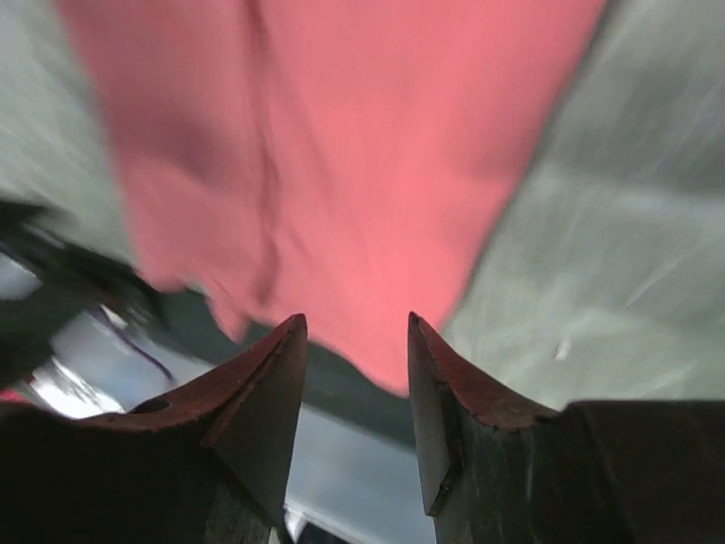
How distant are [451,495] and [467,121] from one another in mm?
144

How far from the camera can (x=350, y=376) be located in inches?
13.83

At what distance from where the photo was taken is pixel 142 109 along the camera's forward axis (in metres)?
0.249

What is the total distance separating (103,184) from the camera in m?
0.322

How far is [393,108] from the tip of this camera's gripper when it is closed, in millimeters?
93

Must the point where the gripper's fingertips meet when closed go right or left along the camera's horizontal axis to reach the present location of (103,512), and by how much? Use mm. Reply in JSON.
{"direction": "left", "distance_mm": 22}

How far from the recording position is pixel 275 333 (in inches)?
4.94

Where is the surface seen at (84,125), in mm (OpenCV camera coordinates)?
(-185, -93, 284)

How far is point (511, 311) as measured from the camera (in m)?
0.233

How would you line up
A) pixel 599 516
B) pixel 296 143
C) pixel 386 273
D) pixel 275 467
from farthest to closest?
pixel 386 273 → pixel 296 143 → pixel 275 467 → pixel 599 516

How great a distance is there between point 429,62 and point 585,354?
0.165m

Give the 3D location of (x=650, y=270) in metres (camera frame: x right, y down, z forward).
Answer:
(0.116, 0.000, 0.184)

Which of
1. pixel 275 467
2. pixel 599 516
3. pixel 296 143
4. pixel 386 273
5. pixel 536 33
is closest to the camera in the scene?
pixel 599 516

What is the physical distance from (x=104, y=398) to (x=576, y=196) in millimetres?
858

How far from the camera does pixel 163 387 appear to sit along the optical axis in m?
0.598

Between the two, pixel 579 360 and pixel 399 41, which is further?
pixel 579 360

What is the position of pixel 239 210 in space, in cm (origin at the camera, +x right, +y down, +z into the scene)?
(-8.1, -3.7, 27.4)

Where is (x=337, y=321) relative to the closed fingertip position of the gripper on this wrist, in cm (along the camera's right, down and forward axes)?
(-1.9, 1.7, 16.1)

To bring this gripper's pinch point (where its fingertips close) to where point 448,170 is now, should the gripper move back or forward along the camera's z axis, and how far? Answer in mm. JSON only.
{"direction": "forward", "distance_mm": 44}

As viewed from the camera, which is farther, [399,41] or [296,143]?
[296,143]

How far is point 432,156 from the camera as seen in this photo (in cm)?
19.2

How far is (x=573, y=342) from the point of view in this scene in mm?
230

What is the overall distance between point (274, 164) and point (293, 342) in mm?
137

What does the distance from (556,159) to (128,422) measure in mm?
163

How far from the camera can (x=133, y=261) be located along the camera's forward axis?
15.31 inches

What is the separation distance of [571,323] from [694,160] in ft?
0.319

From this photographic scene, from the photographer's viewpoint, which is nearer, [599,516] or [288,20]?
[599,516]
